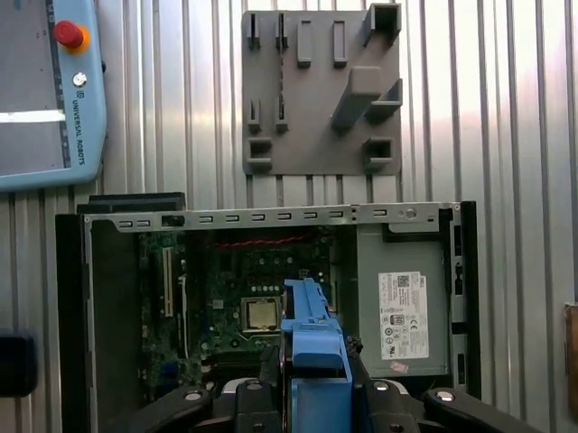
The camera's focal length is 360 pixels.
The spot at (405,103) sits 47.5 cm from the camera.
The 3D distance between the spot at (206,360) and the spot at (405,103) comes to 42.2 cm.
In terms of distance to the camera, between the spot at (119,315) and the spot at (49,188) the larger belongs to the spot at (49,188).
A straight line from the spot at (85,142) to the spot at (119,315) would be 21.4 cm long.
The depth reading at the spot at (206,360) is 44.4 cm.
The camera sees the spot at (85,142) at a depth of 43.1 cm.
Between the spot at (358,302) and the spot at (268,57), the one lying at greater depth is the spot at (268,57).
